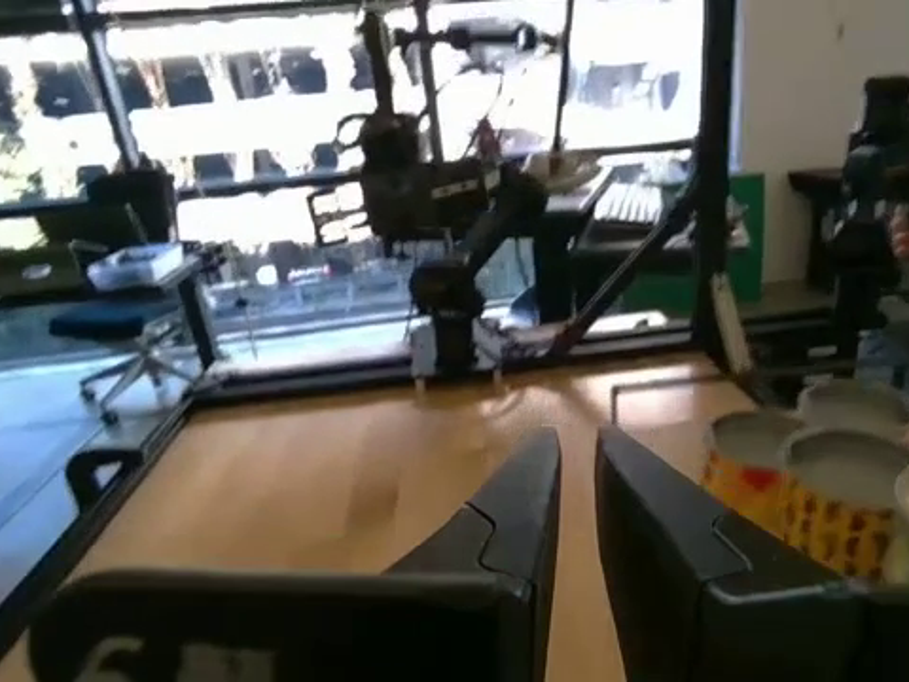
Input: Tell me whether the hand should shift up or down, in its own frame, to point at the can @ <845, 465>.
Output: Down.
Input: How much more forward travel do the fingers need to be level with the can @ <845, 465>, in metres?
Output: 0.142 m.
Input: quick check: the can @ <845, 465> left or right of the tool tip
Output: Right.
